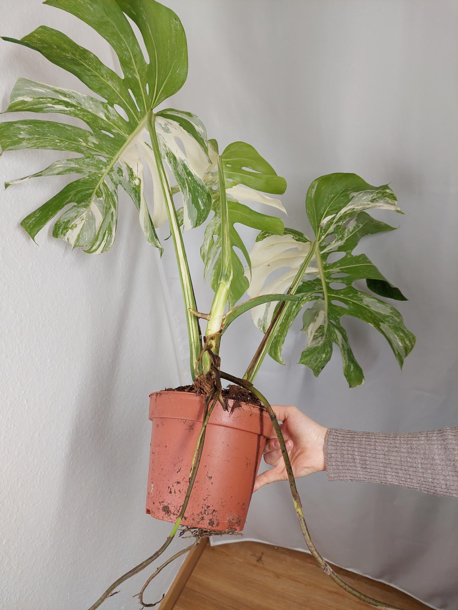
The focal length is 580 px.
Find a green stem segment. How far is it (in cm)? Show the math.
Pixel: (179, 250)
Edge pixels: (151, 111), (194, 378)
Span in pixels = sqrt((194 - 151)**2 + (378 - 111)**2) = 270 px
Actual span ~ 35.2 cm
Depth = focal length * actual span / span in pixels = 580 * 35.2 / 270 = 75.6 cm
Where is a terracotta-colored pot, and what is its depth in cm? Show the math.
Pixel: (215, 465)
Edge pixels: (200, 396), (207, 528)
Span in pixels = sqrt((207 - 200)**2 + (528 - 396)**2) = 132 px
Actual span ~ 15.5 cm
Depth = focal length * actual span / span in pixels = 580 * 15.5 / 132 = 68.1 cm
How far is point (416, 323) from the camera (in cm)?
106.0
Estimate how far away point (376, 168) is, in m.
1.026
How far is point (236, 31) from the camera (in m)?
1.028
